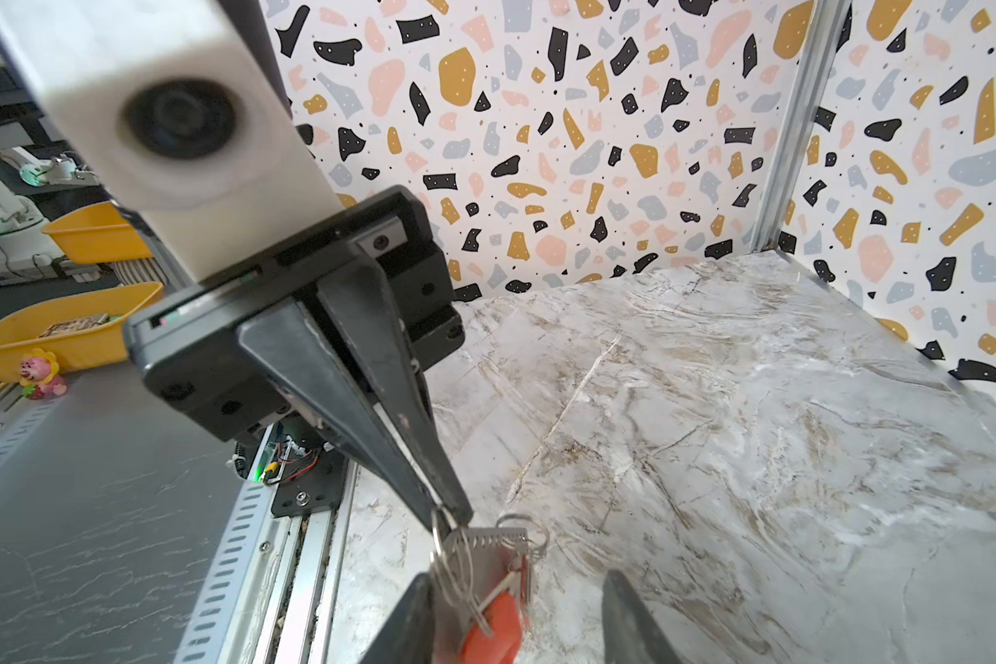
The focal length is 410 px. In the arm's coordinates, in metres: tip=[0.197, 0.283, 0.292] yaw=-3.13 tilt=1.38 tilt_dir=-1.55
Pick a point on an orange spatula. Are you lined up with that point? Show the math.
Orange spatula: at (493, 636)
Going straight down, the gripper lands at: (519, 638)
Error right in the image ≈ -0.006 m
Error up in the image ≈ 0.000 m
Image right, in the arm's axes = (cos(yaw), sin(yaw)) = (cos(-3.13), sin(-3.13)) = (-1.000, -0.012)
Image up, in the arm's axes = (-sin(yaw), cos(yaw)) = (0.012, -1.000)
Move = error right × image right + error up × image up = -0.006 × (-1.000, -0.012) + 0.000 × (0.012, -1.000) = (0.006, 0.000) m
Target = tip + move = (0.197, 0.283) + (0.006, 0.000) = (0.203, 0.283) m
Length of the move = √(0.006² + 0.000²) = 0.006 m
Lined up (within 0.02 m)? 0.006 < 0.02, so yes
